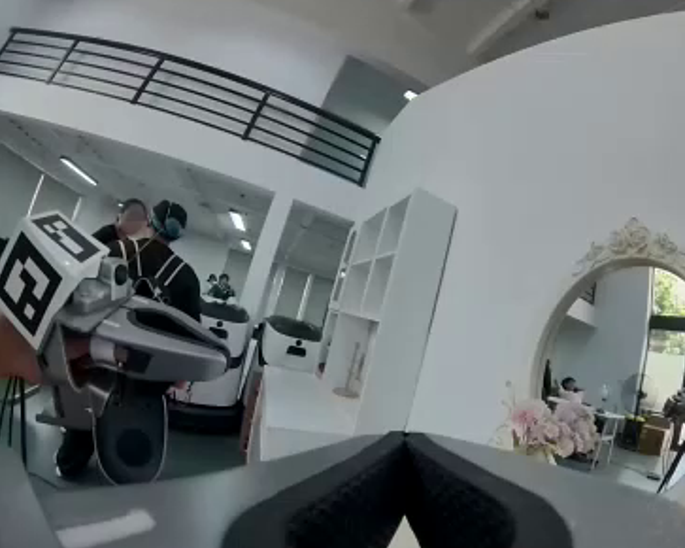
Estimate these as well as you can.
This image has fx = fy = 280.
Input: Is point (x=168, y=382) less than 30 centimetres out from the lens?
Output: yes
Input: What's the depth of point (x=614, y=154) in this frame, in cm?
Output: 53.4 centimetres
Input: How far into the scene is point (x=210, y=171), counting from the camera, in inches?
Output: 124.1 inches
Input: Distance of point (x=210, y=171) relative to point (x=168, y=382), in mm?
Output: 3472 millimetres
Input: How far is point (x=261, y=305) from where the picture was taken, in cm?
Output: 311.5 centimetres
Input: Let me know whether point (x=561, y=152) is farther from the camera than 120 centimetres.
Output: no
